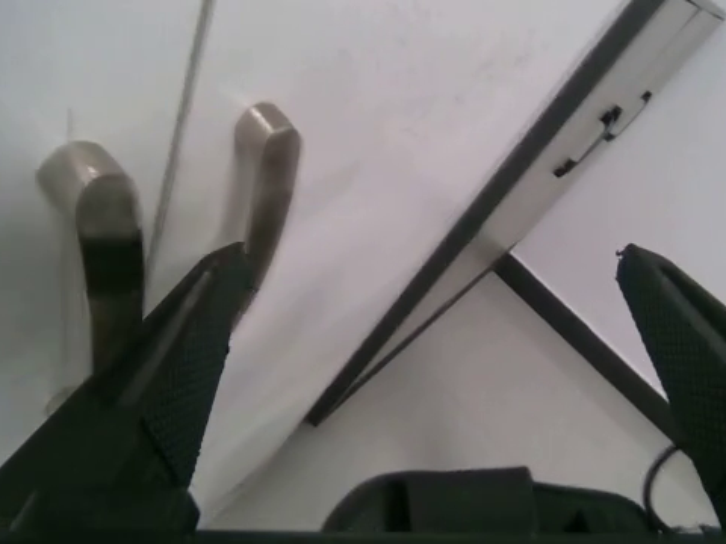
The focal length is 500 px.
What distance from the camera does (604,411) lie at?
1194 mm

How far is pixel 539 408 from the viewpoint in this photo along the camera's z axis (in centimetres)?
110.0

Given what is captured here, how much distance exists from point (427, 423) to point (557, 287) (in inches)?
19.65

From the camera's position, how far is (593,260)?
1.107 meters

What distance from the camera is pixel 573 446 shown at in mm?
1082

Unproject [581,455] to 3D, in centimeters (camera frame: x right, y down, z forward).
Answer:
(49.3, 41.5, 107.2)

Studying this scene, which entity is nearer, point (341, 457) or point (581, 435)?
point (341, 457)

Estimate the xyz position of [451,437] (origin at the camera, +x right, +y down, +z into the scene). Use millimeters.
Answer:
(173, 324, 948)

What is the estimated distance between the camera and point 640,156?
96.4 cm

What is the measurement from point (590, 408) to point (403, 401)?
0.546 meters

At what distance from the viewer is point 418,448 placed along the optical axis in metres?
0.904

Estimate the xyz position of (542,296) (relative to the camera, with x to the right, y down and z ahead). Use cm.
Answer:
(45.2, 6.3, 121.6)

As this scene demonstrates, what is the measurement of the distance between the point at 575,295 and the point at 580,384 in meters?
0.237

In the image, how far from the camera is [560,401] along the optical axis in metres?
1.147

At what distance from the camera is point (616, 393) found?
1249 millimetres

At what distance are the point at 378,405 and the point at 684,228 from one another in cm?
71.8

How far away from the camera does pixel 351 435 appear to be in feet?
2.819

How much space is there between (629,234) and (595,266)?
0.368 ft

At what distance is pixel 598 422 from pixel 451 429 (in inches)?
17.83

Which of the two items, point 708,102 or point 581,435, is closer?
point 708,102
